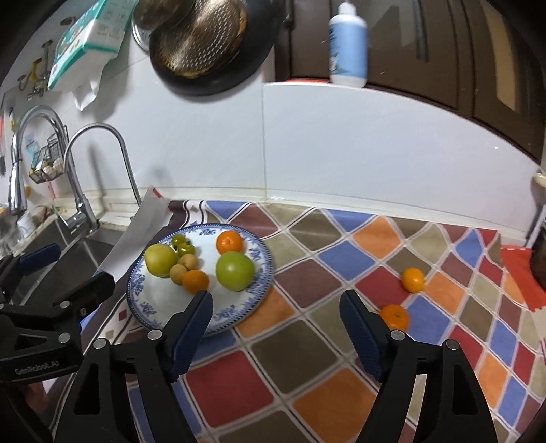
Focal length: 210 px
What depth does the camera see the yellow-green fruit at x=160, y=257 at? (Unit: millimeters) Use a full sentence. Looking through the camera, the yellow-green fruit at x=160, y=257 is about 255 millimeters away.
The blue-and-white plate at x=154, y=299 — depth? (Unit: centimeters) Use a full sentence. The z-distance from the camera to the blue-and-white plate at x=154, y=299 is 23.8 centimeters.
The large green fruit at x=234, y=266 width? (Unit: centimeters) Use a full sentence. For the large green fruit at x=234, y=266, the width is 4.7 centimeters.
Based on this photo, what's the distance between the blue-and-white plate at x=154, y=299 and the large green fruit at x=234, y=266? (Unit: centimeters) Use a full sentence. The large green fruit at x=234, y=266 lies at a distance from the blue-and-white plate at x=154, y=299 of about 12.4 centimeters.
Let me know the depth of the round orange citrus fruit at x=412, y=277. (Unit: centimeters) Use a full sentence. Seen from the camera, the round orange citrus fruit at x=412, y=277 lies at a depth of 23.5 centimeters.
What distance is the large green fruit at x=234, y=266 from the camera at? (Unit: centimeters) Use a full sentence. Seen from the camera, the large green fruit at x=234, y=266 lies at a depth of 23.9 centimeters.
